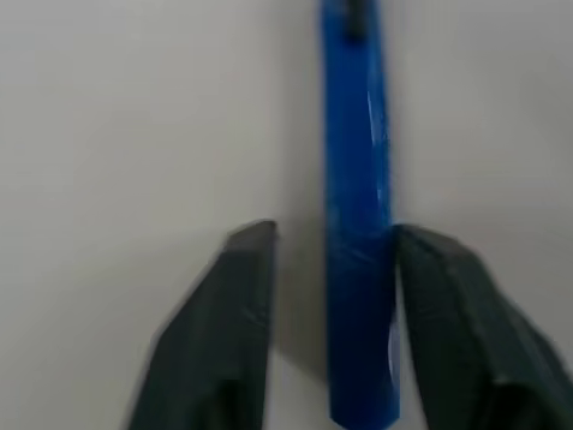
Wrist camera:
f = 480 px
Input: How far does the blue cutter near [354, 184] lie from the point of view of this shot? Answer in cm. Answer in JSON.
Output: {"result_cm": 10.5}
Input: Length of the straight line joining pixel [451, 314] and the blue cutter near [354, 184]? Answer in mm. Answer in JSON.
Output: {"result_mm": 42}
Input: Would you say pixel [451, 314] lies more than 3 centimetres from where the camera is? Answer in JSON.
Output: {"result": true}
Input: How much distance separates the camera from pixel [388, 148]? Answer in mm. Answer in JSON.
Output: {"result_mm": 105}
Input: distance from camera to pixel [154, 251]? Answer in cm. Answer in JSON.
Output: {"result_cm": 9.9}
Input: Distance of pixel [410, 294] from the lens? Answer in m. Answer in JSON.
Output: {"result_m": 0.091}
